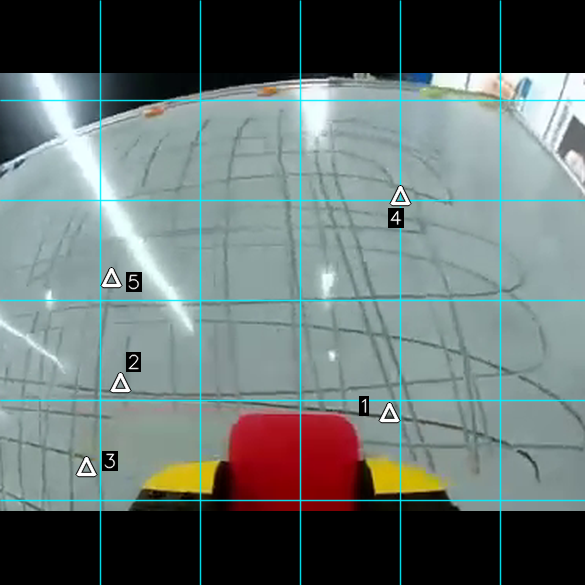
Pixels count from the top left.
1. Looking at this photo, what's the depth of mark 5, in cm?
I'd estimate 19.9 cm.
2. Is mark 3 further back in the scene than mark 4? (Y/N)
N
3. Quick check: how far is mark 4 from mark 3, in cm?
Straight line: 25.9 cm.
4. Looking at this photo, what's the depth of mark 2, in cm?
Mark 2 sits about 15.5 cm away.
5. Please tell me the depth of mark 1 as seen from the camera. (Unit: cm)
13.5 cm.
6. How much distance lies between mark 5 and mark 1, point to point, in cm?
Looks like 19.0 cm.
